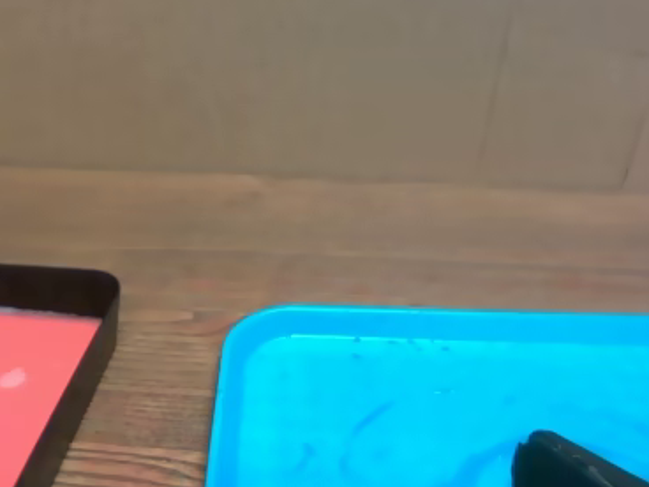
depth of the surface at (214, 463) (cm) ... 26.1
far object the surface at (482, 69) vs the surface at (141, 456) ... surface at (482, 69)
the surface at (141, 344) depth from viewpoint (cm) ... 35.4
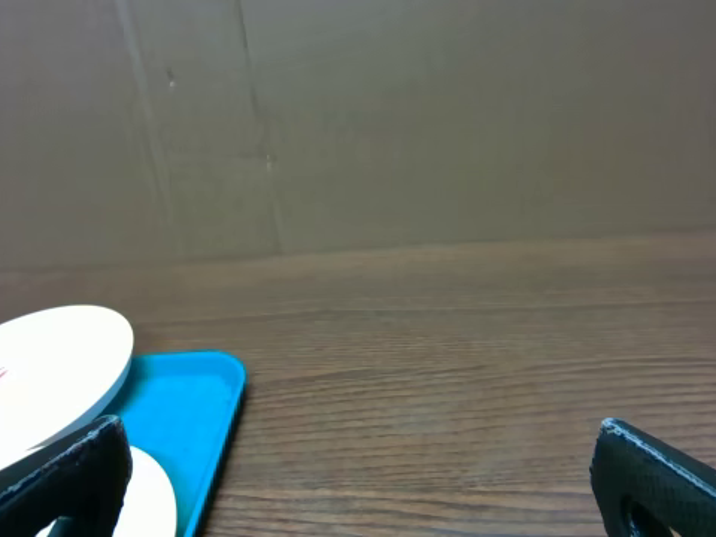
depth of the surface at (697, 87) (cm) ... 51.4
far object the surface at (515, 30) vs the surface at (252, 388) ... surface at (515, 30)
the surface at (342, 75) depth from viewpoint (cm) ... 54.1
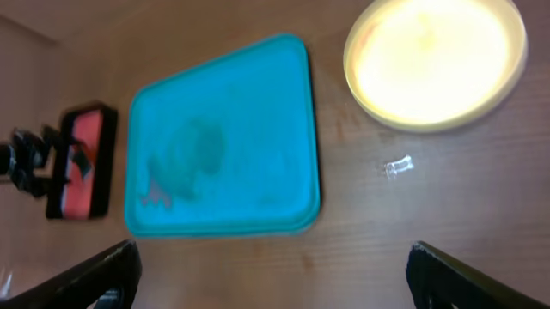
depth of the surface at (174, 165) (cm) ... 52.7
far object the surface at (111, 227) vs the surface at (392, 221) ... surface at (111, 227)
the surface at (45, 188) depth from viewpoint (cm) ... 57.2
